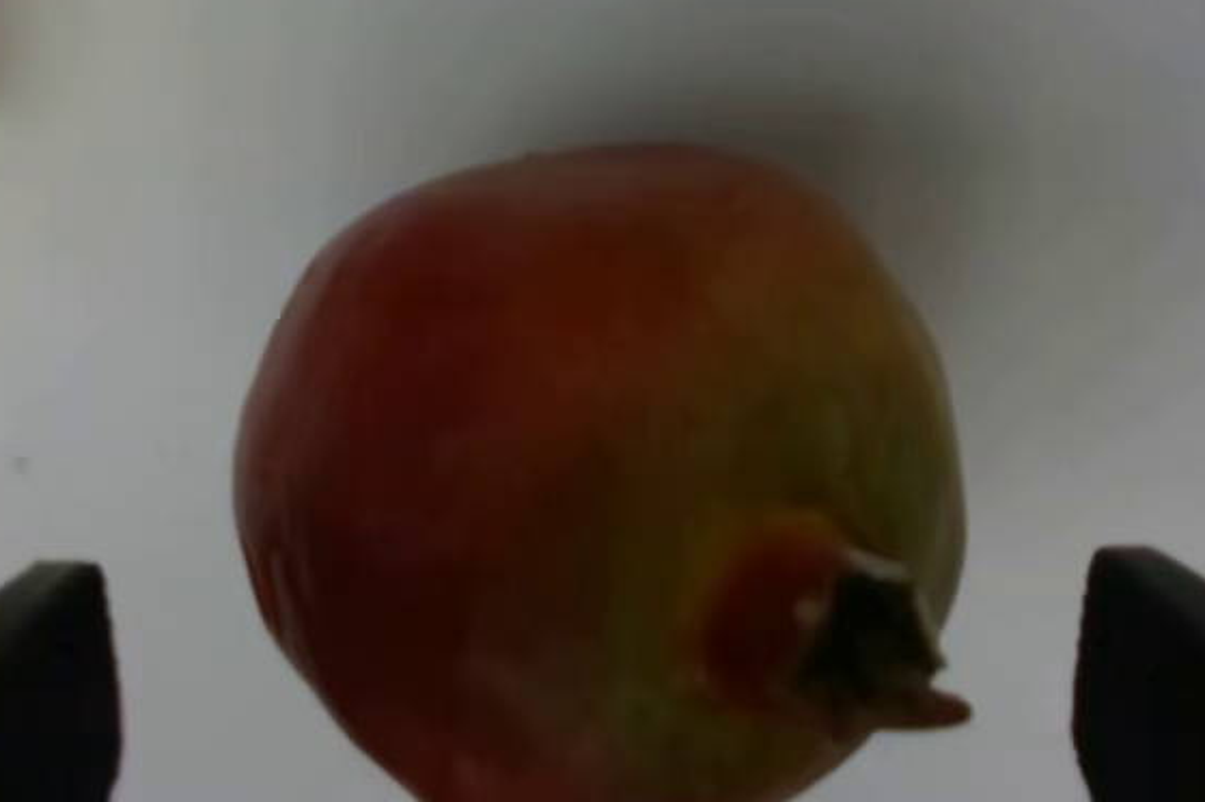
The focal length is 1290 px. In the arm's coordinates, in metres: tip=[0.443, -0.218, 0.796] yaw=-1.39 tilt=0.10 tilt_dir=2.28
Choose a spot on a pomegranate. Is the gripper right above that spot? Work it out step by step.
Pomegranate: at (600, 458)
Where the gripper would land: (602, 627)
Gap right in the image ≈ 0.000 m
Gap up in the image ≈ 0.020 m
Image right, in the arm's axes = (cos(yaw), sin(yaw)) = (cos(-1.39), sin(-1.39)) = (0.180, -0.984)
Image up, in the arm's axes = (-sin(yaw), cos(yaw)) = (0.984, 0.180)
Move = gap right × image right + gap up × image up = 0.000 × (0.180, -0.984) + 0.020 × (0.984, 0.180) = (0.020, 0.004) m
Target = tip + move = (0.443, -0.218) + (0.020, 0.004) = (0.463, -0.214) m
Distance to move = √(0.020² + 0.004²) = 0.02040 m
Lined up (within 0.02 m)? 0.02040 ≥ 0.02, so no
